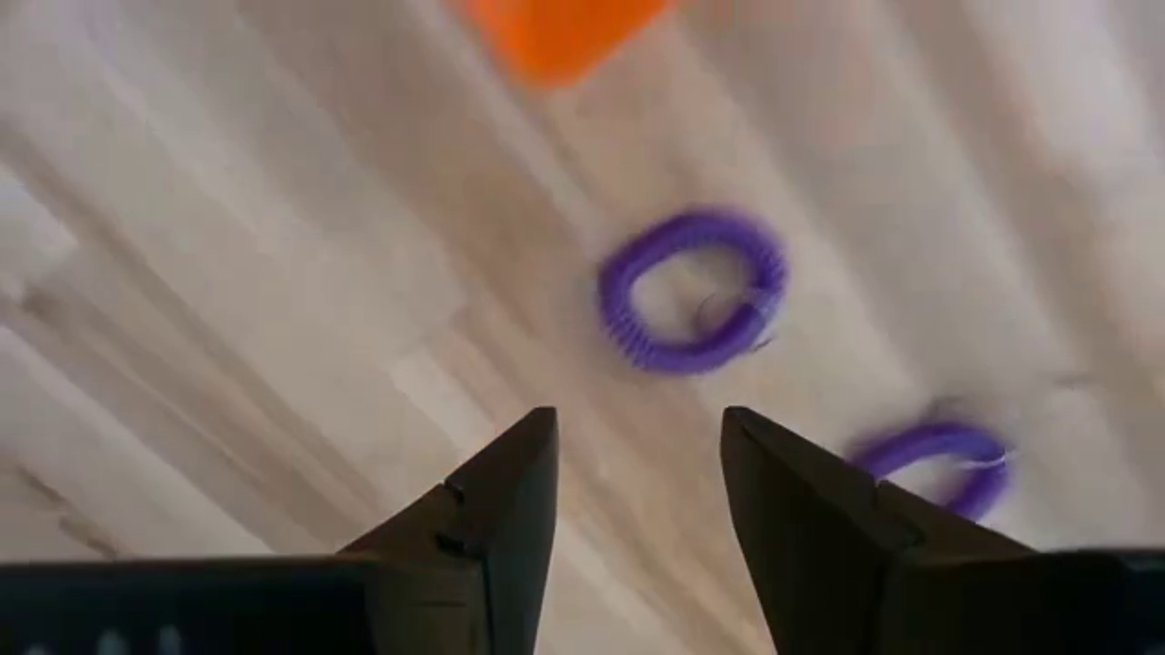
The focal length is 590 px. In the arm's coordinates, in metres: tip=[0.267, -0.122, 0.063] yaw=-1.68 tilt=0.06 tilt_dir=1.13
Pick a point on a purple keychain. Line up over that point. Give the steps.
Purple keychain: pixel (692, 292)
Where the gripper would land: (642, 305)
Error right in the picture ≈ 0.016 m
Error up in the picture ≈ 0.005 m
Picture right, in the arm's axes = (cos(yaw), sin(yaw)) = (cos(-1.68), sin(-1.68)) = (-0.109, -0.994)
Picture up, in the arm's axes = (-sin(yaw), cos(yaw)) = (0.994, -0.109)
Move = error right × picture right + error up × picture up = 0.016 × (-0.109, -0.994) + 0.005 × (0.994, -0.109) = (0.003, -0.016) m
Target = tip + move = (0.267, -0.122) + (0.003, -0.016) = (0.270, -0.138) m
Length of the move = √(0.003² + (-0.016)²) = 0.016 m
Already lined up (within 0.02 m)? 0.016 < 0.02, so yes
